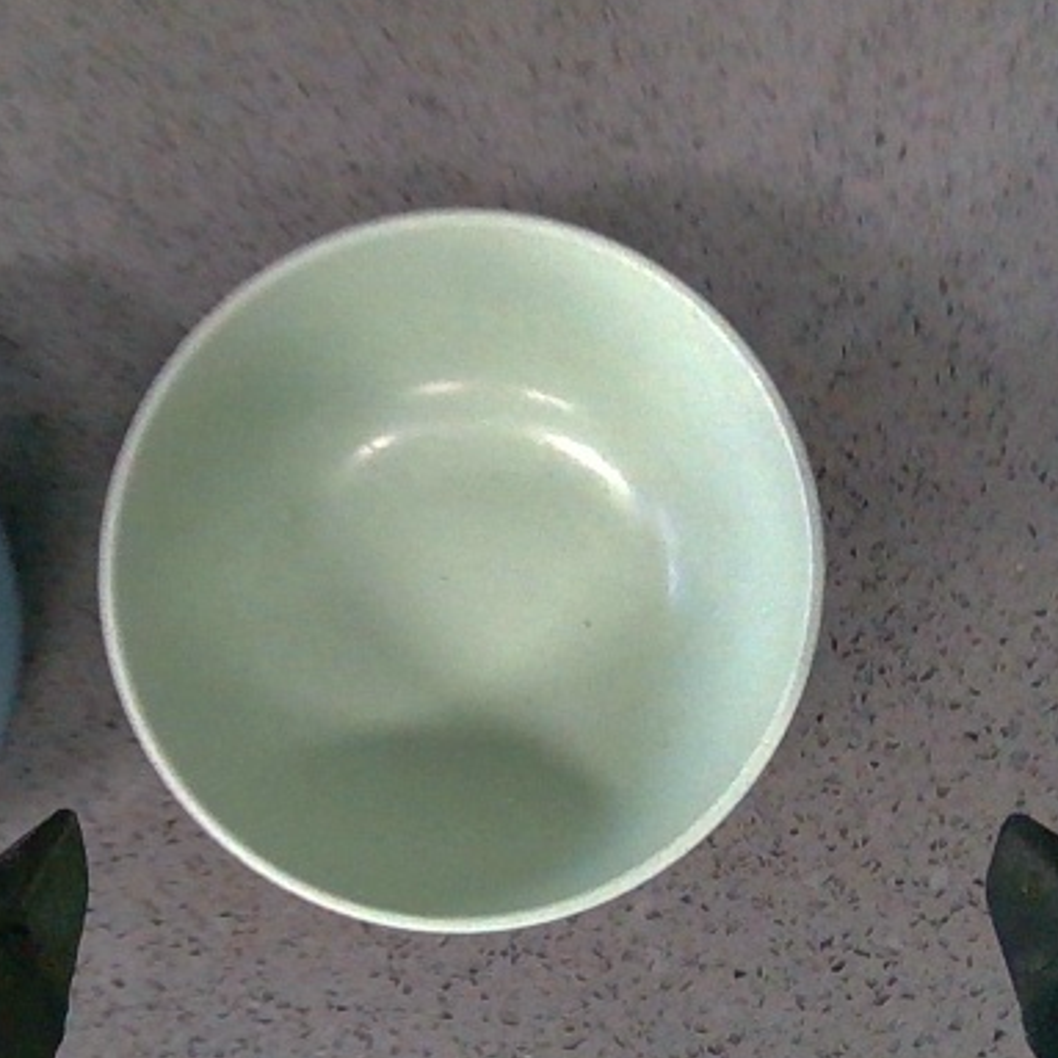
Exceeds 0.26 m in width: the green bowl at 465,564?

Nope.

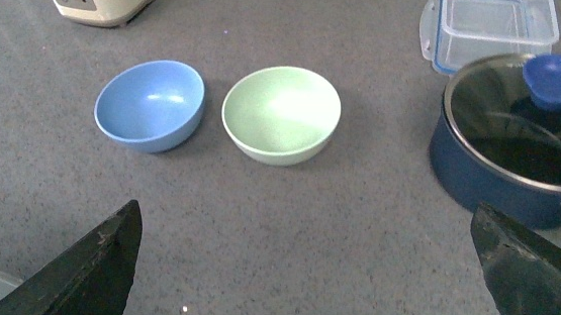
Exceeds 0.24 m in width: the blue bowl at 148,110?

Nope.

